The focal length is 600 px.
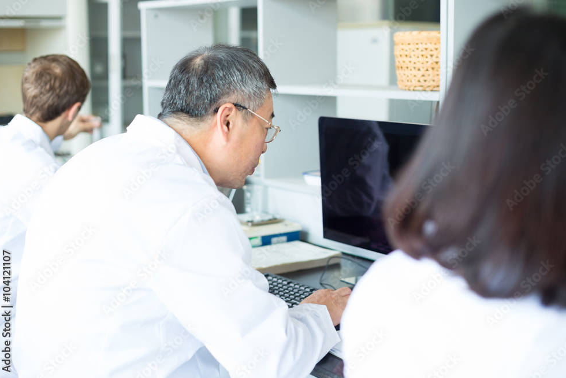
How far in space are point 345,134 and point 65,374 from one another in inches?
36.7

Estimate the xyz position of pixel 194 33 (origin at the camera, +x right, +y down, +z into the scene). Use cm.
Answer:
(-39, -68, 262)

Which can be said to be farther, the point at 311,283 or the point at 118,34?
the point at 118,34

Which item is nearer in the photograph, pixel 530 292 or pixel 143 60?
pixel 530 292

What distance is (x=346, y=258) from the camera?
1962mm

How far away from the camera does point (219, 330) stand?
1026 mm

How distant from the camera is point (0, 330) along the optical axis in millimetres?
1749

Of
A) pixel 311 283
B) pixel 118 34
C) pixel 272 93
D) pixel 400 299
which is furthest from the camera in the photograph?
pixel 118 34

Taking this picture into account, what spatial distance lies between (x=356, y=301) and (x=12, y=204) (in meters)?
1.35

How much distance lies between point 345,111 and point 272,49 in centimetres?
212

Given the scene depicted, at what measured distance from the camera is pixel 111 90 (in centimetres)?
340

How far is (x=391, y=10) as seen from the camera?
4.56 meters

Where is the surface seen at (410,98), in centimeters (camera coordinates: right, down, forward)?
(33, -23, 154)

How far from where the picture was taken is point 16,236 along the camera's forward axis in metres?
1.79

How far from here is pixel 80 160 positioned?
1197 mm

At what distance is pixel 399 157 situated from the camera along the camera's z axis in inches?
58.9

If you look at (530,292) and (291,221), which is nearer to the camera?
(530,292)

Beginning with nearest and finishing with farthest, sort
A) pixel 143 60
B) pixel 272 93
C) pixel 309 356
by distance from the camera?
pixel 309 356 → pixel 272 93 → pixel 143 60

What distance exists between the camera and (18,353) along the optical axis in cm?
129

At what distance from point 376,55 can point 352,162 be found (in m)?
2.45

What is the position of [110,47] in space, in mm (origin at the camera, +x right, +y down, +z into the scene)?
(-972, -796, 3353)

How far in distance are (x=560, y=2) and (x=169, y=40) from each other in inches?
104

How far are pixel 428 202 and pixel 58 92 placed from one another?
1.75 metres
